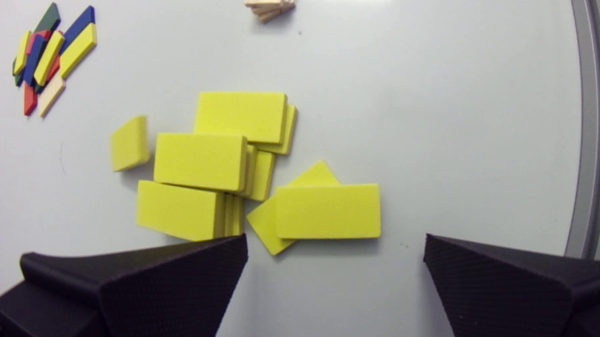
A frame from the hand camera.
Looking at this photo, what's the depth of pixel (249,176), in inches? 4.9 inches
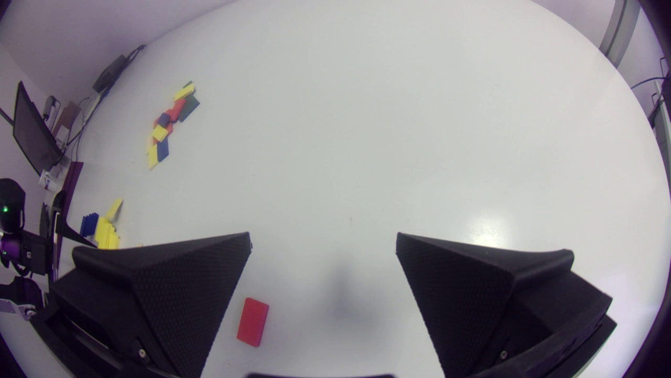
Looking at this photo, what's the depth of pixel (268,326), in inches? 6.7 inches
